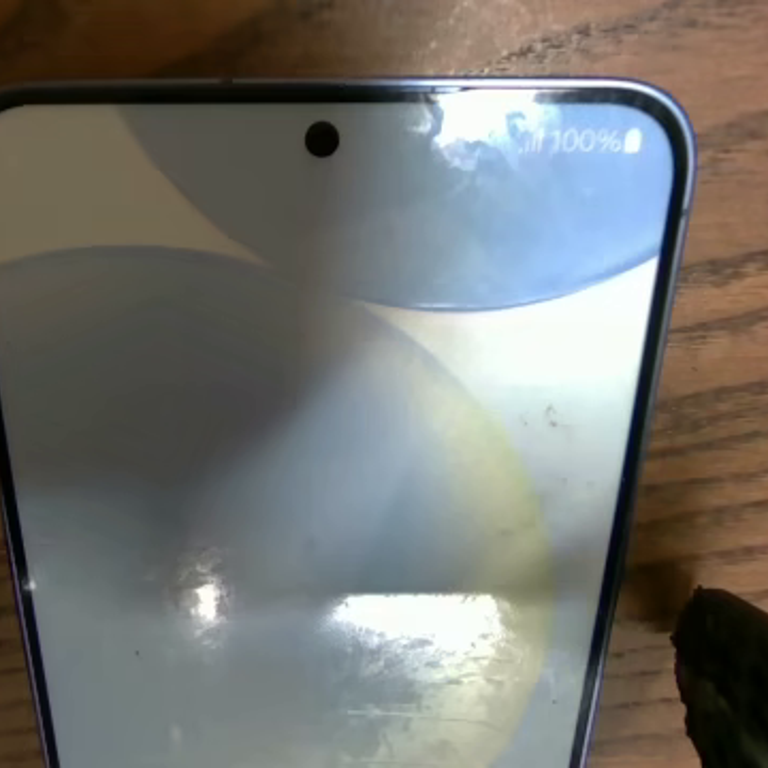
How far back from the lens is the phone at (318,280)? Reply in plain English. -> Somewhere near 74 millimetres.
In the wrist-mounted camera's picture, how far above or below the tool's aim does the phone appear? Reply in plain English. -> Nudge it 50 millimetres up.
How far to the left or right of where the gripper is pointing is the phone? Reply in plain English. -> Approximately 3 millimetres to the right.
